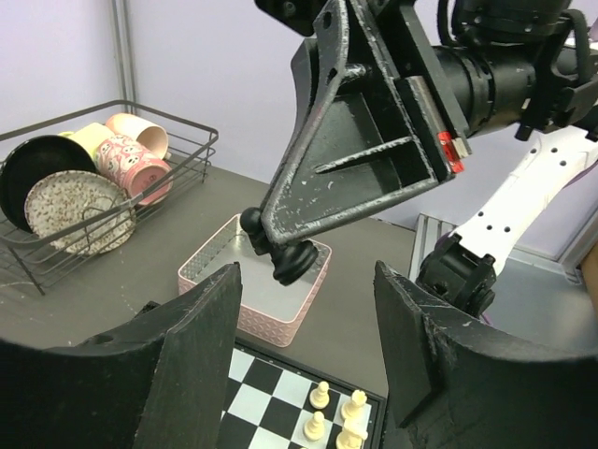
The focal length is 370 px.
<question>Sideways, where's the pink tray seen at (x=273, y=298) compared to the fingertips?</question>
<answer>4.7 cm to the left.</answer>
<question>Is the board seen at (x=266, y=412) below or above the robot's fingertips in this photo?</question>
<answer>Below.</answer>
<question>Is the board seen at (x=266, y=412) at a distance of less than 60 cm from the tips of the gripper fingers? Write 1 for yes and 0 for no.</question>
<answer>1</answer>
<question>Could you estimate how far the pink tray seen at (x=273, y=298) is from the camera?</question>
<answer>~53.5 cm.</answer>
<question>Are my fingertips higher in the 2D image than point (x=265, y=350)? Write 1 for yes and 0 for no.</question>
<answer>1.</answer>
